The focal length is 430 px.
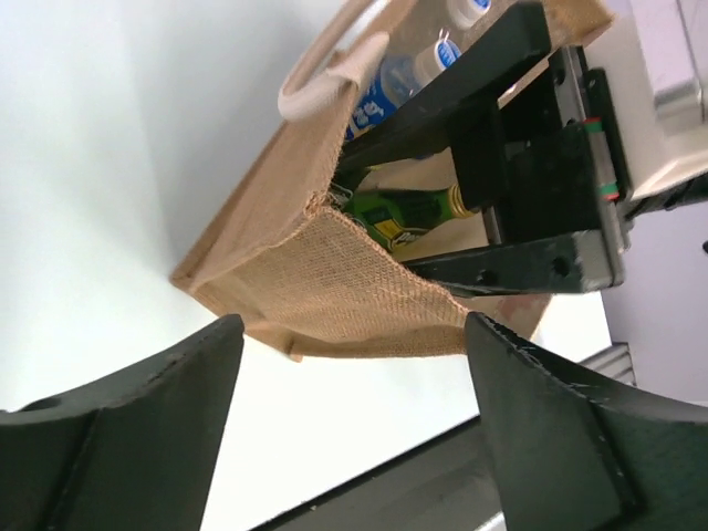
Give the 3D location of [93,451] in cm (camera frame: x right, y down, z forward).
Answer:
(-4.1, 2.9, 6.7)

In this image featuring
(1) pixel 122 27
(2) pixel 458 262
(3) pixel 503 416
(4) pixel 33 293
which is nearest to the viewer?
(3) pixel 503 416

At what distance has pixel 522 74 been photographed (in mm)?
169

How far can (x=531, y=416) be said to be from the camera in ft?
0.31

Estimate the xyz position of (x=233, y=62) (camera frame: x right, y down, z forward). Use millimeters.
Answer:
(-127, -212, 441)

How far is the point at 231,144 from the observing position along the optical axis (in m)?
0.43

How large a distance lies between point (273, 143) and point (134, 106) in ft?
0.42

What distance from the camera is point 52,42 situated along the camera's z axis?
351mm

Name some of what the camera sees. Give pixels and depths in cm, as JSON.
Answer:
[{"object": "blue-labelled bottle", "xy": [387, 91], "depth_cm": 32.9}, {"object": "bag", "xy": [343, 288], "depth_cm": 23.7}, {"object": "green bottle", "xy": [407, 210], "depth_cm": 36.2}]

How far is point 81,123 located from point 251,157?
14.7cm

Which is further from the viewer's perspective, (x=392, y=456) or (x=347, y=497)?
(x=392, y=456)

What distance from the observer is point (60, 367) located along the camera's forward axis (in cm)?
32.2

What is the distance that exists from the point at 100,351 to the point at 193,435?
0.28m

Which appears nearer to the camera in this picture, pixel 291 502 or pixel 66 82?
pixel 66 82

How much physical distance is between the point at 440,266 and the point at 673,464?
151mm

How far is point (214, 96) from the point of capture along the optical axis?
1.387 ft

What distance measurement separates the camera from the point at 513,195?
19.8cm

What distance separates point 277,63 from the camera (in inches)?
18.53
